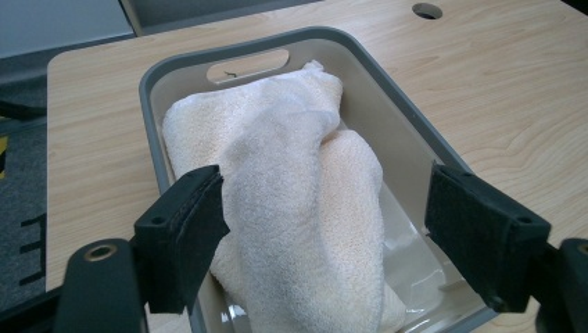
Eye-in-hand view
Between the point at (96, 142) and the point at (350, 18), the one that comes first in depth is the point at (96, 142).
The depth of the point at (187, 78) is 0.27 meters.
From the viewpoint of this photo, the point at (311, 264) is 0.14 meters away.
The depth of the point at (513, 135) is 0.34 meters.
